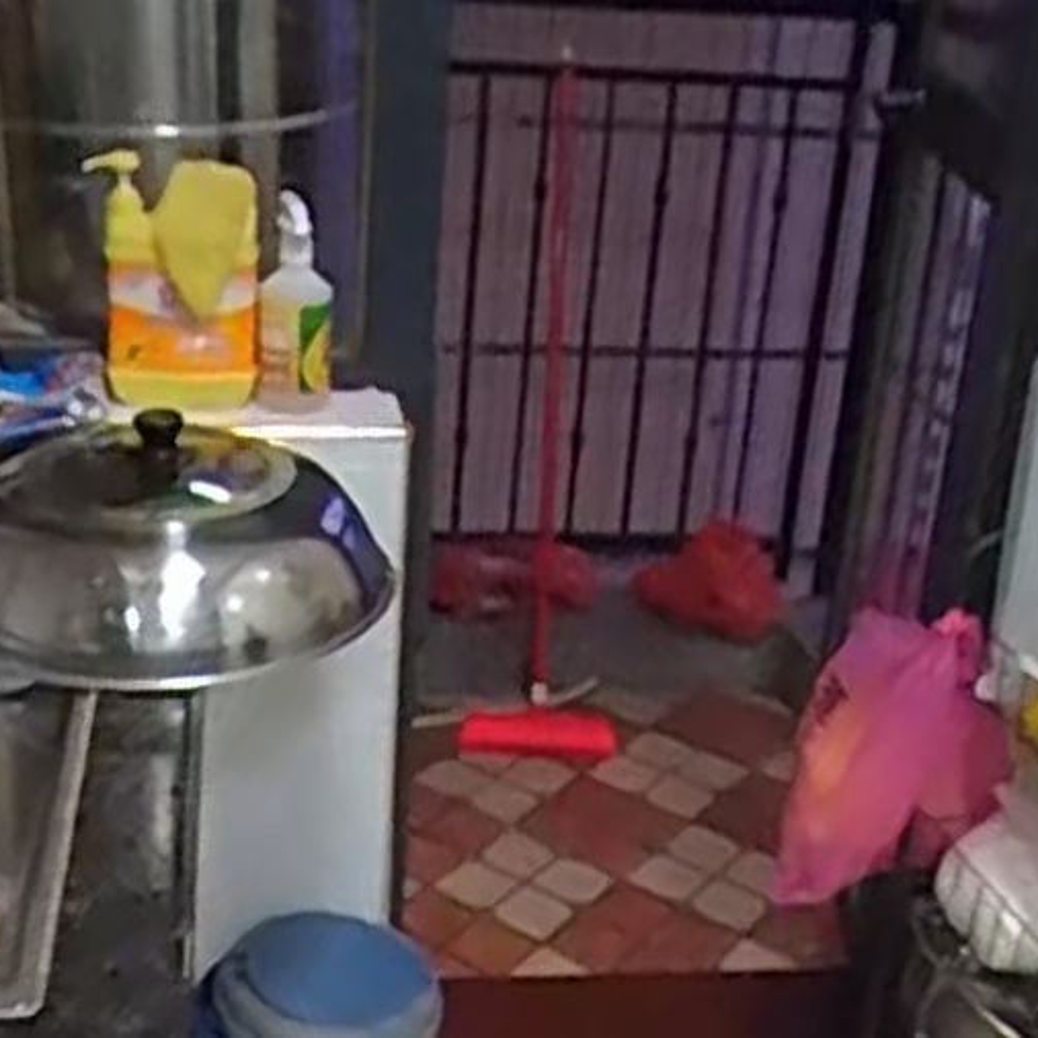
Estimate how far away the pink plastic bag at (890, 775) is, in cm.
163.8
